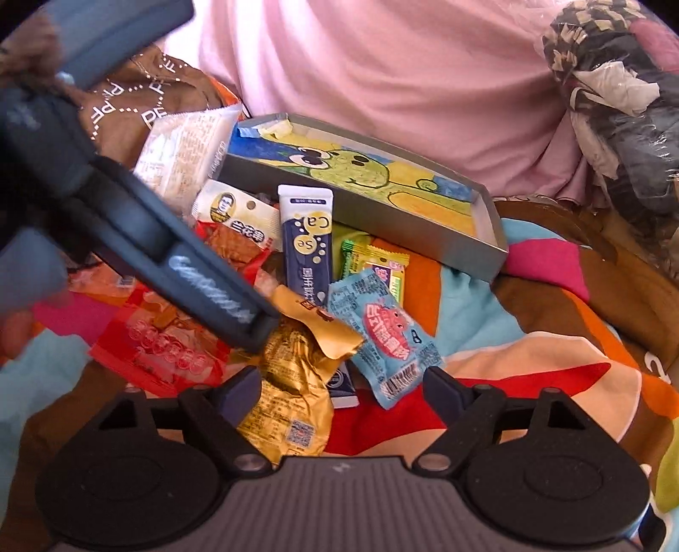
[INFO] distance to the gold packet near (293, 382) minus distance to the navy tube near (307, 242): -6.0 cm
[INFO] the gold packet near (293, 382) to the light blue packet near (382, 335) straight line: 6.9 cm
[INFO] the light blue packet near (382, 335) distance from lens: 20.3 cm
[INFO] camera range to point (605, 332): 19.9 cm
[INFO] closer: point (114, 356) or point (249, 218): point (114, 356)
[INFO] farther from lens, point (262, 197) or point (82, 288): point (262, 197)
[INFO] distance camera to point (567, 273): 25.2 cm
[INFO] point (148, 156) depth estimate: 23.2 cm
